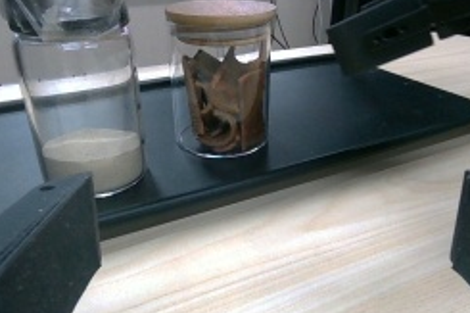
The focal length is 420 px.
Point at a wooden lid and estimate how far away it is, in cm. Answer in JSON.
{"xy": [211, 14], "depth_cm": 23.2}
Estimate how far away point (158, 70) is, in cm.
49.2
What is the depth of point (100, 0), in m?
0.186
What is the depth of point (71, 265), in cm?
8.7
